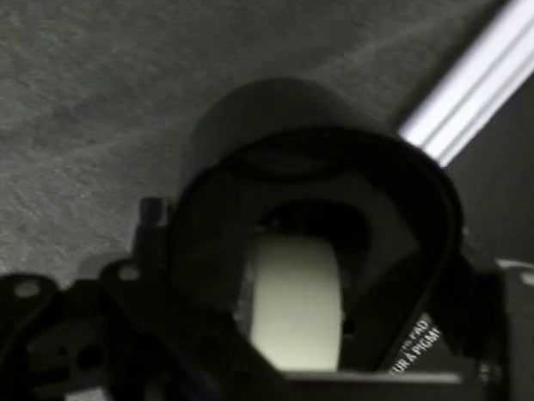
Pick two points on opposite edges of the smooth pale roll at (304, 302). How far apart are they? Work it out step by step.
True size ≈ 2.1 cm
Opposite edges: (251, 302), (341, 302)
Size in pixels = 341 - 251 = 90 px
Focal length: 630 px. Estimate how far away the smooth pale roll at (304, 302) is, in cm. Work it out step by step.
Distance from the camera = focal length × true size / size in pixels = 630 × 2.1 / 90 = 14.7 cm
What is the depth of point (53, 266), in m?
0.305
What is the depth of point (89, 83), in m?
0.270
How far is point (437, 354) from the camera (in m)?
0.254
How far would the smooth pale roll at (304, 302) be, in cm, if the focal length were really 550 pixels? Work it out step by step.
Distance from the camera = focal length × true size / size in pixels = 550 × 2.1 / 90 = 12.8 cm
